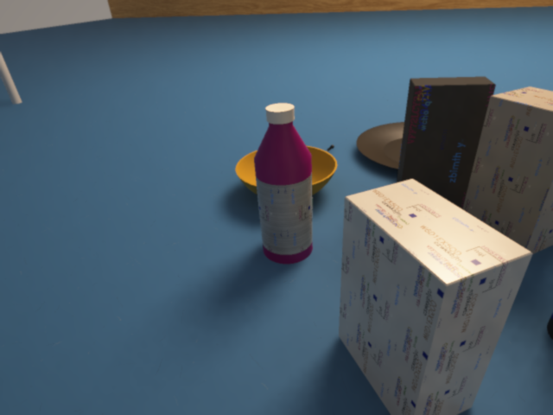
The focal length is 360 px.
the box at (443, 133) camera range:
479 millimetres
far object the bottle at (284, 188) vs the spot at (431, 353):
the bottle at (284, 188)
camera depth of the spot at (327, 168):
607 millimetres
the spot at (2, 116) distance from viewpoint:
1114 millimetres
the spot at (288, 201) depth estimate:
407 millimetres
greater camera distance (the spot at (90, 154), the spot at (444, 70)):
the spot at (444, 70)
